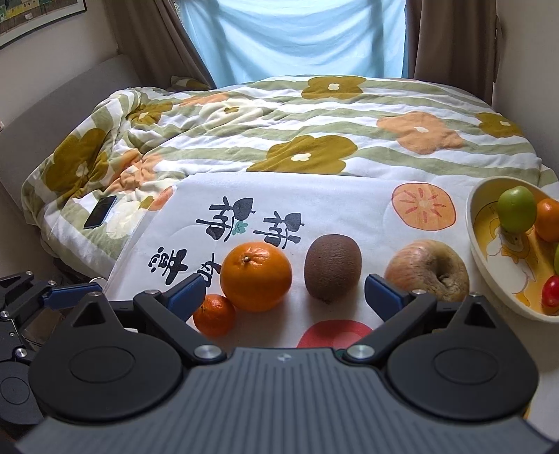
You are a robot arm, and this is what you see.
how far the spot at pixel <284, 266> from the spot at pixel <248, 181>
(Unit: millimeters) Straight line: 172mm.
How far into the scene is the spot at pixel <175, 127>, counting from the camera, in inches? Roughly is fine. 37in.
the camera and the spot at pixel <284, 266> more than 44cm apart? Nope
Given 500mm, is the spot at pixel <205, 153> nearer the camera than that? Nope
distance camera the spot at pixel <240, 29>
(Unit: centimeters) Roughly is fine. I'd estimate 122cm.
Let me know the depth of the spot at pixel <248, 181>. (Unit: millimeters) Approximately 347mm.
